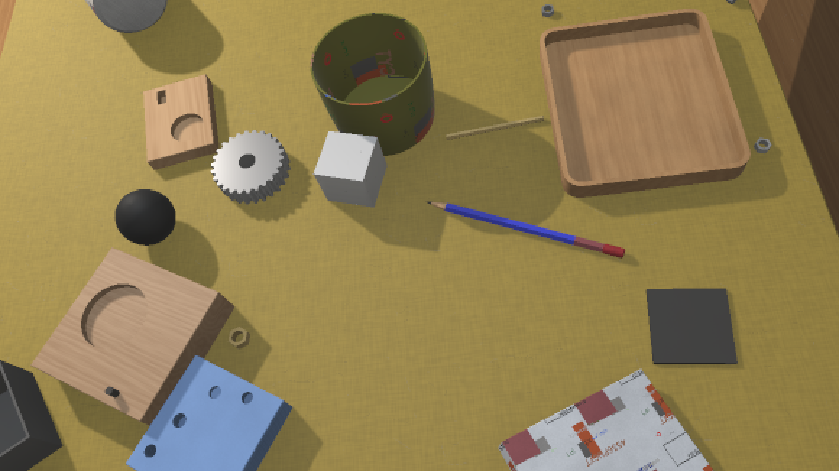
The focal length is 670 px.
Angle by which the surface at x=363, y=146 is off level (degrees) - 1°
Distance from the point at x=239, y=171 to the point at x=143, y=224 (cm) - 8.1 cm
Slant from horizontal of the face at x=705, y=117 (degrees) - 0°
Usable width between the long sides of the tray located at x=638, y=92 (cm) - 12.4 cm
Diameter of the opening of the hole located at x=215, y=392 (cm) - 0.9 cm
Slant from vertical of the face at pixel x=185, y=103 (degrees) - 90°
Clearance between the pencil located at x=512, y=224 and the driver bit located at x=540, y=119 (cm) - 5.7 cm
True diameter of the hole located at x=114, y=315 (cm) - 4.9 cm
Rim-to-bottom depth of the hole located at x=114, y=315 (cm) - 0.6 cm
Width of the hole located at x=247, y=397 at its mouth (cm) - 0.8 cm
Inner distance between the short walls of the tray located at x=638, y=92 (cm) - 14.3 cm
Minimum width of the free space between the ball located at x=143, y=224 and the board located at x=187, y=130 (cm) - 3.9 cm
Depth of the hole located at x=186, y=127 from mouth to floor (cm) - 0.6 cm
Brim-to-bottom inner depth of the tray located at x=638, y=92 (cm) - 1.3 cm
